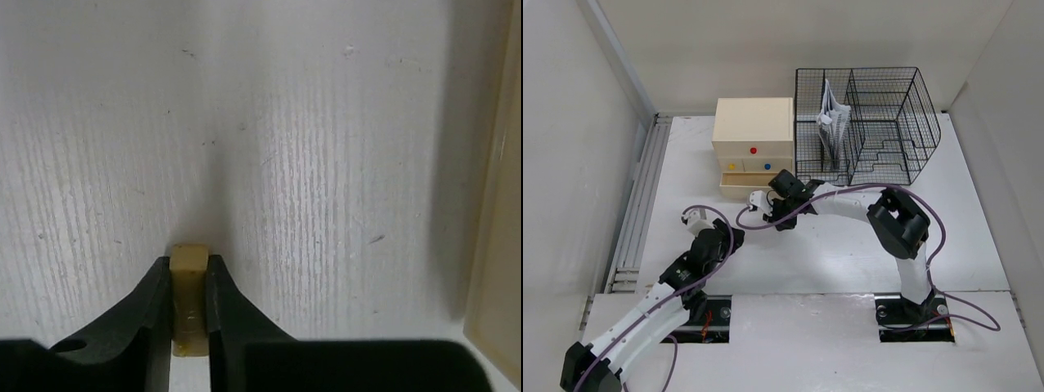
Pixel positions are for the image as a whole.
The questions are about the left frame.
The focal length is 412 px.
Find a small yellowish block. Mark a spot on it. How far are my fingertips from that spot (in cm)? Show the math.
Where the fingertips would meet: at (191, 264), depth: about 14.9 cm
Small yellowish block: at (190, 297), depth: about 13.0 cm
Ahead = object depth - fingertip depth = 13.0 - 14.9 = -1.9 cm
Right of the fingertips: about 0.0 cm
Down from the fingertips: about 0.8 cm
Straight-line distance = sqrt(ahead^2 + right^2 + down^2) = sqrt((-1.9)^2 + 0.0^2 + 0.8^2) = 2.1 cm
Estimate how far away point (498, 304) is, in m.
0.135
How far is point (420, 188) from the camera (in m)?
0.141
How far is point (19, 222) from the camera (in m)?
0.147
